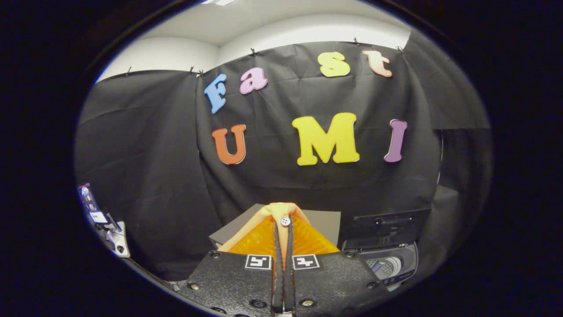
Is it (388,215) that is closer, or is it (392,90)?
(388,215)

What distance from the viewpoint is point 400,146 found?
25.08 inches

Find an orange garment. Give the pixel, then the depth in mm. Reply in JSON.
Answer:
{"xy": [264, 240], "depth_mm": 94}

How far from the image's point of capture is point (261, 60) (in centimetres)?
73.3

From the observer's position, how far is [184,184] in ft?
2.719

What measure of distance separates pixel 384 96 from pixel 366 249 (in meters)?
0.929

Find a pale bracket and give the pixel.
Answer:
(115, 237)

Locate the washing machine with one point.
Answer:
(389, 266)

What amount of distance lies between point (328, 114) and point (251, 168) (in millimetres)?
617

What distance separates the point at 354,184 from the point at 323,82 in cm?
71.1

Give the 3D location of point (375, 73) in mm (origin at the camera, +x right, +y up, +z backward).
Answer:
(553, 605, -562)

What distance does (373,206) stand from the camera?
75.6 cm

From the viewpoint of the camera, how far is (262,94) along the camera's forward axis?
0.789m

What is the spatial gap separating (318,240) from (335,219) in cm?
40.4

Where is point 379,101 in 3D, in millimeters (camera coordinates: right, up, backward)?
(543, 391, -615)

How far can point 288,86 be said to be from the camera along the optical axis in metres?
0.741

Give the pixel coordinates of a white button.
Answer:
(285,222)

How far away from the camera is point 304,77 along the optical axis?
703 mm

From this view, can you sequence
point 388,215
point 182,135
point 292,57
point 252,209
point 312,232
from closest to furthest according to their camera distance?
point 312,232 < point 388,215 < point 252,209 < point 292,57 < point 182,135

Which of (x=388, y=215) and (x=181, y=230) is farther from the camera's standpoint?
(x=181, y=230)

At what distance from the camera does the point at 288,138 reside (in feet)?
2.639
